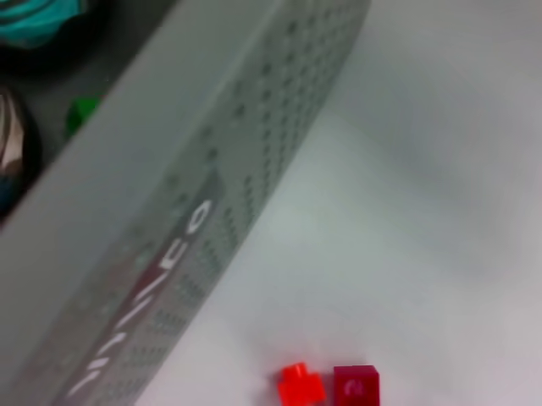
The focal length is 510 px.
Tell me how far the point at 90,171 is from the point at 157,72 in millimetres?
16

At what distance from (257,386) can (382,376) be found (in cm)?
4.7

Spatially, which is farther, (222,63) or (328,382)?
(328,382)

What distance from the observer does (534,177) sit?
0.216 metres

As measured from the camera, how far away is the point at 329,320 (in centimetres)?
20.2

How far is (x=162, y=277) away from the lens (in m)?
0.108

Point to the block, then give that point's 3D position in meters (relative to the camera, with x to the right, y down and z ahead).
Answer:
(356, 387), at (0.033, 0.066, 0.189)

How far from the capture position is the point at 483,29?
23.2 cm

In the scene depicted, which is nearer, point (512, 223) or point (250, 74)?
point (250, 74)

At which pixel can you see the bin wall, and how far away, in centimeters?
[255, 144], 11.9 centimeters

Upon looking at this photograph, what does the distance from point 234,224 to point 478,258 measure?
4.30 inches

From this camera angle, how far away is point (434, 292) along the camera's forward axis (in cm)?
20.5

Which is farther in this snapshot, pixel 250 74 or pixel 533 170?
pixel 533 170

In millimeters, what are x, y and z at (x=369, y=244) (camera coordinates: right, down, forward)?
(42, 15, 209)

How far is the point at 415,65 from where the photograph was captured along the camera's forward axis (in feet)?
0.746

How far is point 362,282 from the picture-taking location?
205 mm

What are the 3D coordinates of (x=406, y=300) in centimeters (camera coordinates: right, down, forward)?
(5.5, 3.7, 20.4)

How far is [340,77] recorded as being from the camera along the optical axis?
0.225 meters

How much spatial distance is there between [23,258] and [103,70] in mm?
176
